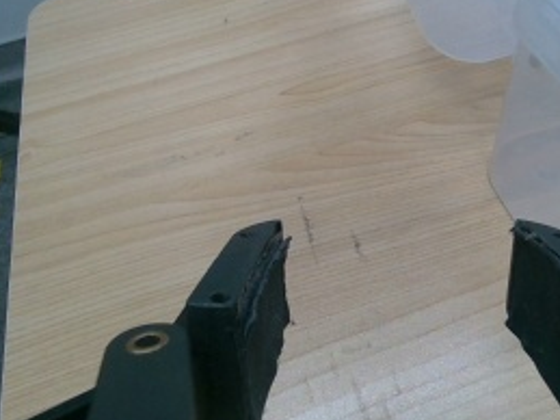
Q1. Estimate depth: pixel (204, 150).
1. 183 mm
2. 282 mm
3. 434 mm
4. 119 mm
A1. 2

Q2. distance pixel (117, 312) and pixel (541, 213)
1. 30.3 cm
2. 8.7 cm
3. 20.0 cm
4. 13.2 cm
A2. 3

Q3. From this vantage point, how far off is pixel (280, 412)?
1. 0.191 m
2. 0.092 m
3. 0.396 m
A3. 1

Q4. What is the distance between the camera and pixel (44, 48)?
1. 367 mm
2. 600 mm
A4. 1

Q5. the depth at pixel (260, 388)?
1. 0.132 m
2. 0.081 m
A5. 2

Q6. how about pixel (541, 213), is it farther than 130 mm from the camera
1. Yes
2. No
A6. 1

